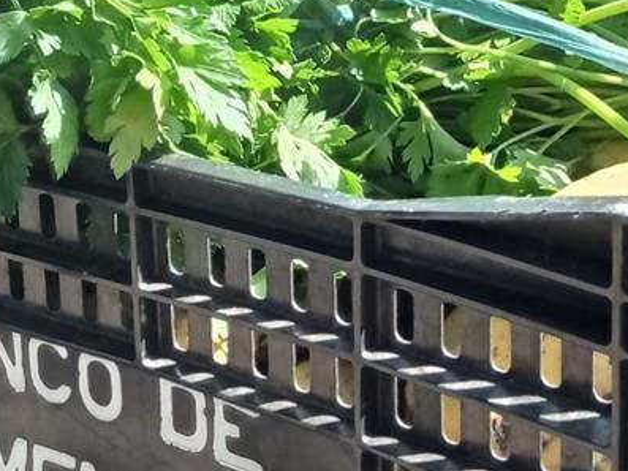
From this vantage point, how far off is the parsley leaf near x=56, y=119? -> 108.7cm
